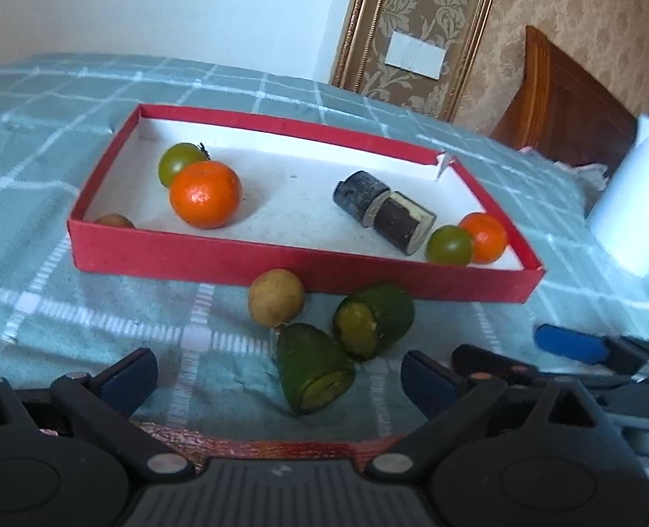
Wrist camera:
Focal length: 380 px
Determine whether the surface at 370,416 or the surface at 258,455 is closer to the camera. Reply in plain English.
Should be the surface at 258,455.
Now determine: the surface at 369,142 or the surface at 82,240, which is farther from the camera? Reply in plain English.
Probably the surface at 369,142.
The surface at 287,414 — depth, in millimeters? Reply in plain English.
153 millimeters from the camera.
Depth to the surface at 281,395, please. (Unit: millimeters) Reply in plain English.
The depth is 160 millimeters.
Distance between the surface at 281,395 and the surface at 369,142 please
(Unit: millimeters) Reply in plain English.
It's about 276 millimeters.
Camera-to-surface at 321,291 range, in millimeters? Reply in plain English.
The depth is 212 millimeters.
